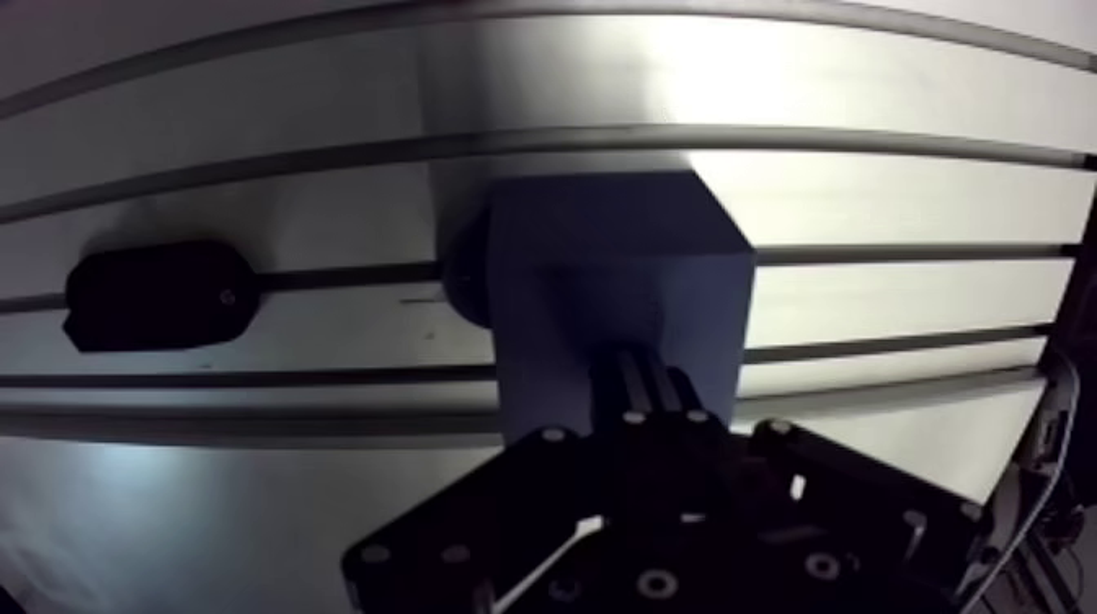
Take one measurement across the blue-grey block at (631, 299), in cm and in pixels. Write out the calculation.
Actual span ≈ 7.3 cm
Opposite edges: (491, 312), (749, 289)
Span in the image = √((749 − 491)² + (312 − 289)²) = 259 px
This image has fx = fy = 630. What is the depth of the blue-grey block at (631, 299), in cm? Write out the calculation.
Distance from the camera = focal length × actual span / span in the image = 630 × 7.3 / 259 = 17.8 cm
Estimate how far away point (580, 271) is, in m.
0.166
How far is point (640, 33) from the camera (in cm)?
19.6
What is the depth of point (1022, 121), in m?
0.204
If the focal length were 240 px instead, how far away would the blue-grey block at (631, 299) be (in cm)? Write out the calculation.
Distance from the camera = focal length × actual span / span in the image = 240 × 7.3 / 259 = 6.8 cm
